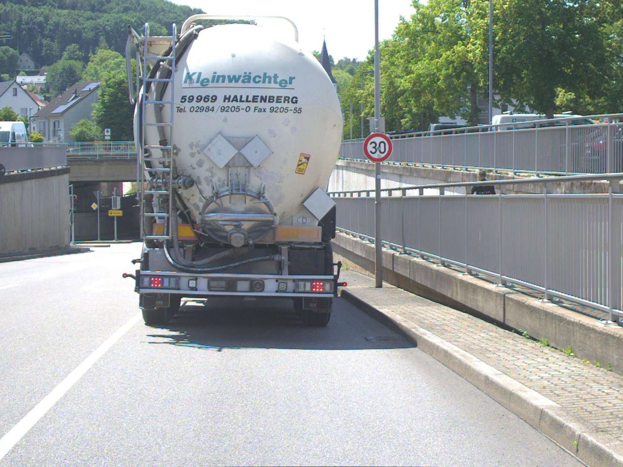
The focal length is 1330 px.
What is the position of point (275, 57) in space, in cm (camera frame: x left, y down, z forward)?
(42, -203, 1545)

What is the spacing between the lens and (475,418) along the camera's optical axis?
9821 millimetres

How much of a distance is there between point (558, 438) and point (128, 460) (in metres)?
2.80

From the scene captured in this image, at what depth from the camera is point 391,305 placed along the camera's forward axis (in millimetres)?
21537

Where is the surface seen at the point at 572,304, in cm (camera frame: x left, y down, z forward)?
(-270, 73, 1380)

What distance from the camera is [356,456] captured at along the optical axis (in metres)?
8.24

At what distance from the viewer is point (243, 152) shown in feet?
49.9

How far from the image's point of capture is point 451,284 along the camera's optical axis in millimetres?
20166

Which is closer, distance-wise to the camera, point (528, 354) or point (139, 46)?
point (528, 354)

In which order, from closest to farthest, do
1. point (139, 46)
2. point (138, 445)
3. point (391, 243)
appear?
point (138, 445) < point (139, 46) < point (391, 243)

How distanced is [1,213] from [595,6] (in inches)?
944

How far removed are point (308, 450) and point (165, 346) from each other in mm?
6866

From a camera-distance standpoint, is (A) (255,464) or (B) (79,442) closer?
(A) (255,464)

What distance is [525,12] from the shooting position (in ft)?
126

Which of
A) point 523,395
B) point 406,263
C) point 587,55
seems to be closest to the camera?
point 523,395

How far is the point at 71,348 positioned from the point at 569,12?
28137 mm

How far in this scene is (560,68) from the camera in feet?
131

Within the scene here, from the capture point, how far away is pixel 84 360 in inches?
530

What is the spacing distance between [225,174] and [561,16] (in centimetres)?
2529

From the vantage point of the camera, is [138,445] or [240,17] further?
[240,17]

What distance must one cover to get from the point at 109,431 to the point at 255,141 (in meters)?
6.66

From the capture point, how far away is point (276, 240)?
15919 mm

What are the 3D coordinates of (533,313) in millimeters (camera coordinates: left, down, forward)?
(-2382, 850, 14295)
